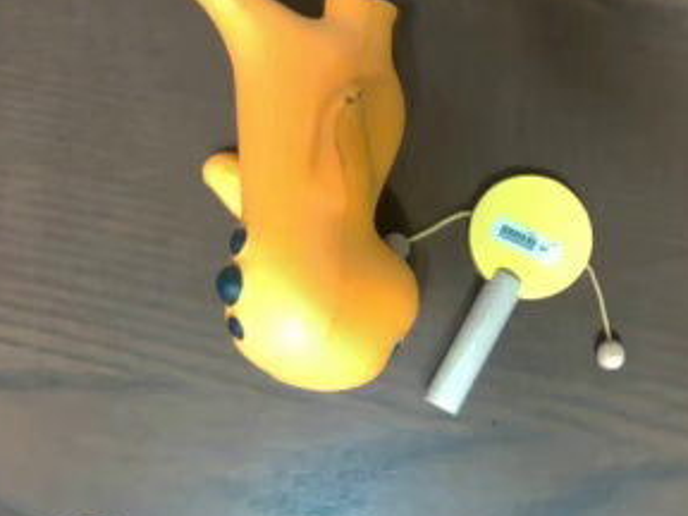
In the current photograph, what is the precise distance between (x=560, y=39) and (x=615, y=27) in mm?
24

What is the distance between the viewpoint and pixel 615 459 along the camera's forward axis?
0.301m

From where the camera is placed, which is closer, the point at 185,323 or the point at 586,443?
the point at 586,443

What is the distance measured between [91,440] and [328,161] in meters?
0.156

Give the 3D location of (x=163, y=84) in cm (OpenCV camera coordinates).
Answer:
(-7.2, -7.1, 33.9)

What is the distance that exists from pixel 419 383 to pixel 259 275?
0.296 feet

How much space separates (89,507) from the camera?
1.063 feet

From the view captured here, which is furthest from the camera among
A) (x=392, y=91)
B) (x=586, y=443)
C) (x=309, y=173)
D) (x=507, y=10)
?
(x=507, y=10)

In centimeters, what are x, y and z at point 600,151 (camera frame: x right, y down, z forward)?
(10.8, -4.5, 31.5)

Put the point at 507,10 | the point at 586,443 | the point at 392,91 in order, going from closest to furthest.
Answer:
the point at 392,91
the point at 586,443
the point at 507,10

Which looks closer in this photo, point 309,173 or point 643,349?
point 309,173

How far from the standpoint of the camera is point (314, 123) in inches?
10.25

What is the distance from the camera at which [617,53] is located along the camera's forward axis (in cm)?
31.8

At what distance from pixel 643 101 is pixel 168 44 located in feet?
0.655

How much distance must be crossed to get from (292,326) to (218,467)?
0.093 meters

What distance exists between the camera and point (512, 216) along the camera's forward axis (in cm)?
30.7

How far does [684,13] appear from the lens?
31.7 centimetres

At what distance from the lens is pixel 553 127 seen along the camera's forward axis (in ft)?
1.044

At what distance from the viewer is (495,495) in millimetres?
305

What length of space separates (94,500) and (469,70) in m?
0.231

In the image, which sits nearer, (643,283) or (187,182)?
(643,283)

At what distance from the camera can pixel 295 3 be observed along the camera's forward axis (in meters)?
0.336

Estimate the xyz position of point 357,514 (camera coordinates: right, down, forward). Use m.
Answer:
(0.006, 0.103, 0.311)
